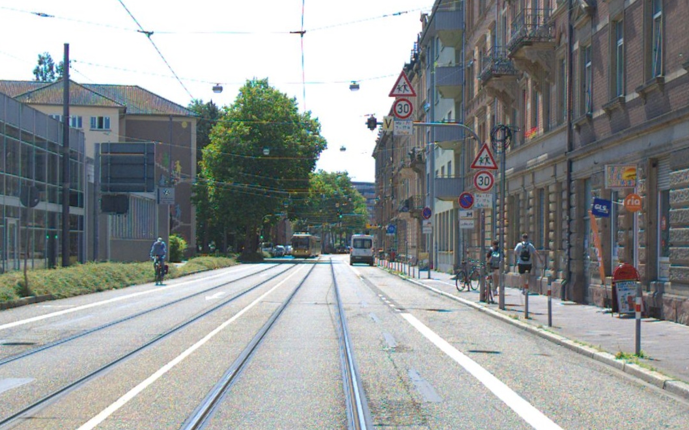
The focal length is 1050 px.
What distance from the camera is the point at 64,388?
439 inches

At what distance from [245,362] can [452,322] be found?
29.6 ft

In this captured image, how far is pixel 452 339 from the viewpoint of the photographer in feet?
58.9

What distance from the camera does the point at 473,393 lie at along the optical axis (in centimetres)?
1093

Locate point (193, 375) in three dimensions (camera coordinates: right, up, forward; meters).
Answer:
(-1.75, -1.77, 12.24)

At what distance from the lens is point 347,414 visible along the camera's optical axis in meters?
9.53

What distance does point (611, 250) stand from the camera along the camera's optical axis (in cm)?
2660

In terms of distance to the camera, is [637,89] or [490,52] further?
[490,52]

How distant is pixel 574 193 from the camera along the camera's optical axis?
29631 mm

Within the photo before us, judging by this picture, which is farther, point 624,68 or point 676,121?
point 624,68

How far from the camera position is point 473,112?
5111 centimetres

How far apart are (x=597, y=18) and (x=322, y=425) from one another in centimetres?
2105

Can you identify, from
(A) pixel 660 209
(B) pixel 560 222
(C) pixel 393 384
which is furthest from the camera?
(B) pixel 560 222

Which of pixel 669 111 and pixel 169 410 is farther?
pixel 669 111

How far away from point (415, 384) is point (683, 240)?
10748mm

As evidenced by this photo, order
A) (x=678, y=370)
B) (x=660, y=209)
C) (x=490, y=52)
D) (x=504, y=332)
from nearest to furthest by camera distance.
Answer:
(x=678, y=370) → (x=504, y=332) → (x=660, y=209) → (x=490, y=52)

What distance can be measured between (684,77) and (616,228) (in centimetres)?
662

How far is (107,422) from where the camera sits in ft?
29.4

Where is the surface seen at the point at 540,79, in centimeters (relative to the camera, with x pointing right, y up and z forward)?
(648, 429, 3470)

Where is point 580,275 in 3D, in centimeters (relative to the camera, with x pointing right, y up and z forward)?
(669, -164, 2950)

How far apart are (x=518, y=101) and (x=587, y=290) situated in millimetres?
11280

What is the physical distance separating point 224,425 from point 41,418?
1.56 meters

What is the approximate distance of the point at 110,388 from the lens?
10997 mm
